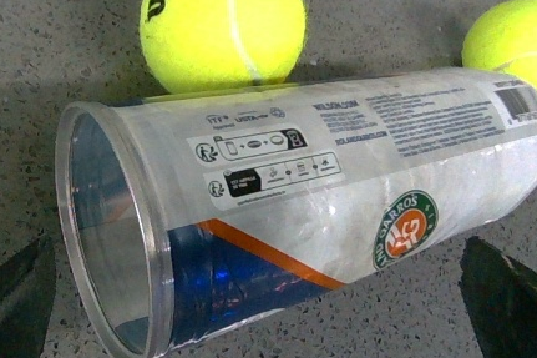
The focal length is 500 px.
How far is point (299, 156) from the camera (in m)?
0.145
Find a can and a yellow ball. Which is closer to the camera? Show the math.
Can: pixel (216, 210), depth ≈ 12.5 cm
Yellow ball: pixel (222, 10), depth ≈ 18.0 cm
Depths: 12.5 < 18.0
Closer to the camera: can
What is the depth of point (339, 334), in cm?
20.9
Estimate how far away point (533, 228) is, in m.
0.298
